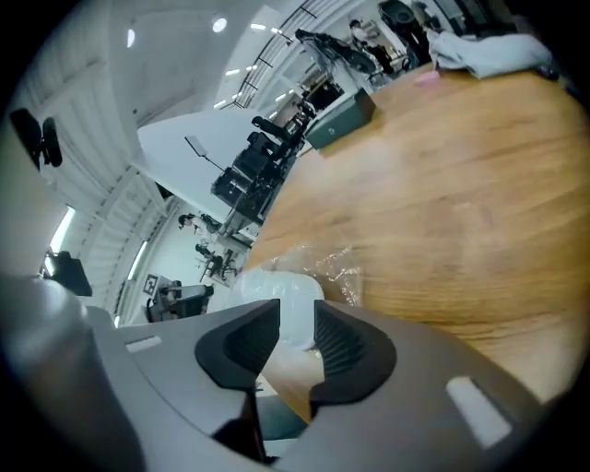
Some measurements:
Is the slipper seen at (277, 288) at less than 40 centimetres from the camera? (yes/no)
yes
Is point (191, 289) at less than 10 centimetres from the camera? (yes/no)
no
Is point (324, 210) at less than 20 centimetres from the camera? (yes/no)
no
